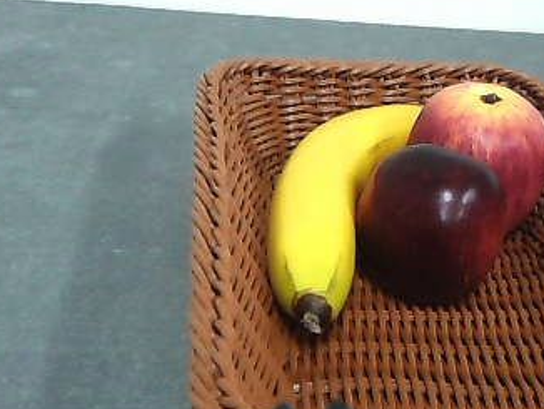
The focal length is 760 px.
Q1. In this picture, how far from the camera is the dark maroon fruit located at (433, 222), in inches?
A1. 11.8 in

Q2. In this picture, how far from the camera is point (438, 146), in inches?
A2. 12.8 in

Q3. In this picture, how far from the camera is the red-orange fruit located at (486, 134), in inches?
A3. 13.4 in

Q4. In this picture, how far from the camera is point (132, 389), in inches?
A4. 11.5 in

Q5. In this picture, how far from the camera is the banana located at (316, 217), in inches?
A5. 12.3 in

